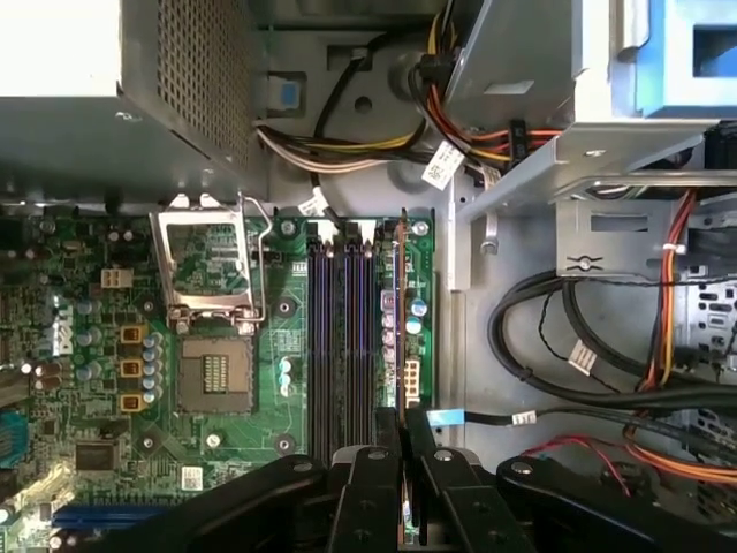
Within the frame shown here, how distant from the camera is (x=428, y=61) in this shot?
0.611 feet

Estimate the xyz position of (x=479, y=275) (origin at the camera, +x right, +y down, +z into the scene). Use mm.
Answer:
(64, -3, 262)

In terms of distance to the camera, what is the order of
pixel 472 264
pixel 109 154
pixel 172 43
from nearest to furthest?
pixel 172 43 < pixel 109 154 < pixel 472 264

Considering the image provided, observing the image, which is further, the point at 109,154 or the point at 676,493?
the point at 676,493

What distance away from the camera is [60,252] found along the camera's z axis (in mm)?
249

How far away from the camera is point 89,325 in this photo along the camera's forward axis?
0.817 ft

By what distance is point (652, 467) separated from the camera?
25.0cm

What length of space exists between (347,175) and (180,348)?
0.435 feet

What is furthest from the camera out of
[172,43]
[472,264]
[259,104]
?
[472,264]

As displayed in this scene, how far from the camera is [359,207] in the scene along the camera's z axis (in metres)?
0.258

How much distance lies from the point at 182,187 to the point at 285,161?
0.211 feet

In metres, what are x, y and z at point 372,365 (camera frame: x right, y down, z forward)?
(0.002, 0.045, 0.243)

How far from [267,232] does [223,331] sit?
0.062 meters

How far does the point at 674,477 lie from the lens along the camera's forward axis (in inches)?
9.89

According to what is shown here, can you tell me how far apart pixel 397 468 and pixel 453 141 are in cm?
15.1

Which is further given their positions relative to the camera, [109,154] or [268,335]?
[268,335]

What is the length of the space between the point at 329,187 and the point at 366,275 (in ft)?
0.186

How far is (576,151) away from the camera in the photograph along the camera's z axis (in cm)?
12.2

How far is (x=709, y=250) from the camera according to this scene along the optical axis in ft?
0.699

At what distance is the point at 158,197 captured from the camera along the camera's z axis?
23.7 cm

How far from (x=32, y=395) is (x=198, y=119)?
0.200 m

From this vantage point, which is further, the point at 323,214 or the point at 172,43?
the point at 323,214

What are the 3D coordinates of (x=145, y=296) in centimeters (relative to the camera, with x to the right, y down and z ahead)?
(-12.3, 0.8, 24.9)
